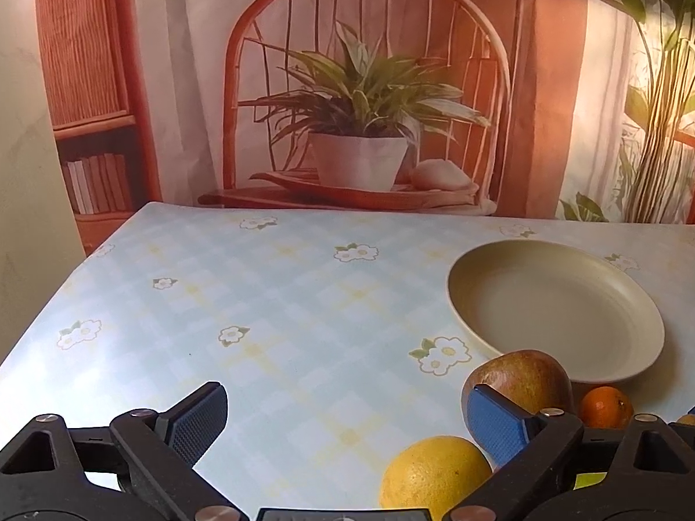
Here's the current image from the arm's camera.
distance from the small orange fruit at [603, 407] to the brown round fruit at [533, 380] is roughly 6.6 centimeters
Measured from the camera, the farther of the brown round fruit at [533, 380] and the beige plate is the beige plate.
